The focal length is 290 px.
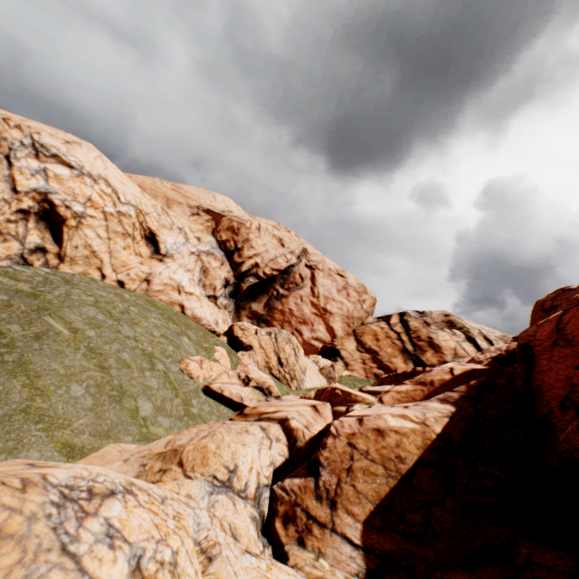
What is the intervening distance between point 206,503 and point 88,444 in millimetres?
5711

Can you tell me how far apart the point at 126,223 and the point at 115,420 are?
66.1 feet

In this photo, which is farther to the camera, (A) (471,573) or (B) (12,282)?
(B) (12,282)

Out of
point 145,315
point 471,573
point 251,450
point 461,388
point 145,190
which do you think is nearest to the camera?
point 471,573

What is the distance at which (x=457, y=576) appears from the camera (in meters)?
7.51

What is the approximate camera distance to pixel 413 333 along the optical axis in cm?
4022

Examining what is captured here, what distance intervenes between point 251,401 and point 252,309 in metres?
22.0

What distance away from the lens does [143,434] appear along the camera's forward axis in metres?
13.1

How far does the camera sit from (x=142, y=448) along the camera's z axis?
37.1ft

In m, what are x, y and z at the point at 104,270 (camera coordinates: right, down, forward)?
(-16.69, -1.75, 26.11)

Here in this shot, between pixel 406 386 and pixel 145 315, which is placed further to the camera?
pixel 145 315

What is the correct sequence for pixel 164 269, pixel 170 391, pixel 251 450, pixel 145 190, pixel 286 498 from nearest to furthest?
1. pixel 286 498
2. pixel 251 450
3. pixel 170 391
4. pixel 164 269
5. pixel 145 190

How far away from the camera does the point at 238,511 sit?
961 cm

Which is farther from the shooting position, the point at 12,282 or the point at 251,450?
the point at 12,282

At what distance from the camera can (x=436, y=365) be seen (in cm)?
3525

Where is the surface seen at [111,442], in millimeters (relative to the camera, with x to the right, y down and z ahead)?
(-7359, 6348, 11984)

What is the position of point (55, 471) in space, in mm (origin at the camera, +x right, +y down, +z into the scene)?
(-3528, 2750, 4367)

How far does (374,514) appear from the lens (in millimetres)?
10234

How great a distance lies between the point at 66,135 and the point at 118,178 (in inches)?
218

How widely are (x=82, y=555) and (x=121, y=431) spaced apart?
1080 centimetres

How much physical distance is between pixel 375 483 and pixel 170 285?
1035 inches

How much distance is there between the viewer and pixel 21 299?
16.8m

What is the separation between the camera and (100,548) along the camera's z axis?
370 cm
